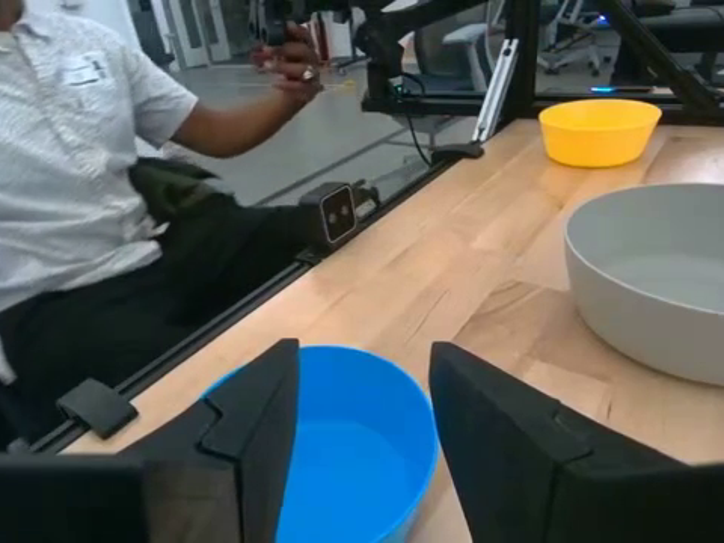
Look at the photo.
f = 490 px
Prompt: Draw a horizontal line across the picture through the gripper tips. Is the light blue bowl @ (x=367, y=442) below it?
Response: yes

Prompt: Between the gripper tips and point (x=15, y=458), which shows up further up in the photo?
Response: the gripper tips

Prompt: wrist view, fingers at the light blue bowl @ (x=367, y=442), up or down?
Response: down

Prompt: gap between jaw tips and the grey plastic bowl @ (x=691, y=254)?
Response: about 0.346 meters

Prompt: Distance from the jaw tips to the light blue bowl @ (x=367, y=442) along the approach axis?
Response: about 0.117 meters

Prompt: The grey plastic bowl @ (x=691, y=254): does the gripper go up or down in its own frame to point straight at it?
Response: down

